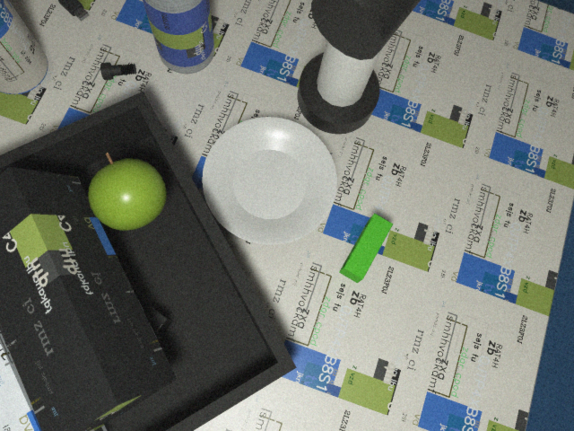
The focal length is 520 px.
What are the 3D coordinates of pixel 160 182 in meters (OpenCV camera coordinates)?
(-0.113, -0.029, 0.470)

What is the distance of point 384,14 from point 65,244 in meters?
0.309

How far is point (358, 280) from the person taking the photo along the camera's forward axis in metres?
0.541

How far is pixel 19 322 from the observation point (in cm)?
40.8

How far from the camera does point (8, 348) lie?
16.18 inches

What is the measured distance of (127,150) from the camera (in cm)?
57.2

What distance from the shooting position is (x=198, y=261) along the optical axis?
54.7cm

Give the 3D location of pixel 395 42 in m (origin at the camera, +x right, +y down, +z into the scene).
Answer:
(0.133, -0.211, 0.634)

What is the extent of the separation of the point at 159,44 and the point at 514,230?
44.3 cm

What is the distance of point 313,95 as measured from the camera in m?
0.569

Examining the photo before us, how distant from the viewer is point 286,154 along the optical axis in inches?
22.94

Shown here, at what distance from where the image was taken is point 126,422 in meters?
0.503

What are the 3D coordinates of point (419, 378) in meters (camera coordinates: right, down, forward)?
(0.137, 0.168, 0.535)

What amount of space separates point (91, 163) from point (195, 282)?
6.73 inches

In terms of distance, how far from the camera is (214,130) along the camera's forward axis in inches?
23.16
